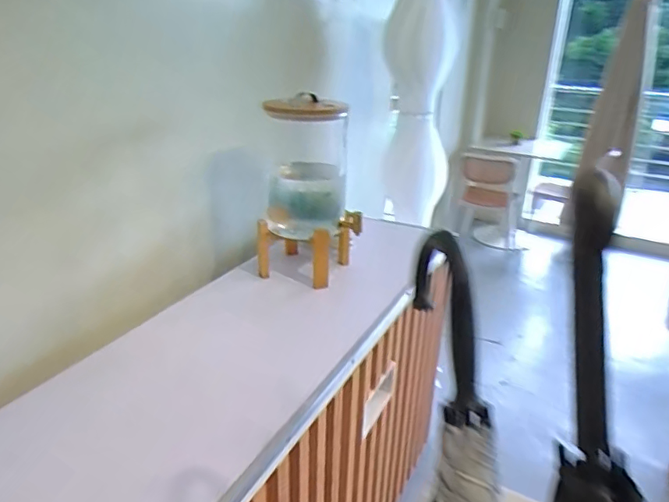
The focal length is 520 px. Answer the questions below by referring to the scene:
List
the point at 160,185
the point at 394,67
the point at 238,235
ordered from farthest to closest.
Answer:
the point at 394,67
the point at 238,235
the point at 160,185

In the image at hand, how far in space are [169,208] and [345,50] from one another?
1042mm

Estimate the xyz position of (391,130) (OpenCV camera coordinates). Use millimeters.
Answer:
(248, -528, 2282)

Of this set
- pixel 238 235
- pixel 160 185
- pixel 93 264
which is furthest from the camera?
pixel 238 235

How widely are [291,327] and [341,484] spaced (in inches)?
13.17

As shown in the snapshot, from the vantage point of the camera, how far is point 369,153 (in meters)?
2.293

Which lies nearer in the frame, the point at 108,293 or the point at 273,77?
the point at 108,293

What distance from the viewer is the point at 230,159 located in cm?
149.2

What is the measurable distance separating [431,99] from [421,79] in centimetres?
8.0

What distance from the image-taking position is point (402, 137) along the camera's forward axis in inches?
74.16

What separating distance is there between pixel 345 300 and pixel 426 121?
0.850 metres

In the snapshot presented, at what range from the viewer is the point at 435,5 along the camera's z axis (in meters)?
1.658

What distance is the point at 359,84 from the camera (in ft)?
6.941

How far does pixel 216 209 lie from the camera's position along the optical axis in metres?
1.463

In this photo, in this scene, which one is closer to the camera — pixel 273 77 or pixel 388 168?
pixel 273 77

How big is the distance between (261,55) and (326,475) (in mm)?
1118

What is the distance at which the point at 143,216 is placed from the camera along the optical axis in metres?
1.261

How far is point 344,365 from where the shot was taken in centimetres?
97.8

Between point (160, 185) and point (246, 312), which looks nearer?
point (246, 312)

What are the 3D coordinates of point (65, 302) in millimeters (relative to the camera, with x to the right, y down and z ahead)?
(-545, 105, 1056)

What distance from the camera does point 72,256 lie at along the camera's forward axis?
1.060 m

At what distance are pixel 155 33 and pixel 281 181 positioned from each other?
0.444 metres

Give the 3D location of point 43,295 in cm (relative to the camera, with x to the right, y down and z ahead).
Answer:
(-56.0, 8.5, 100.1)
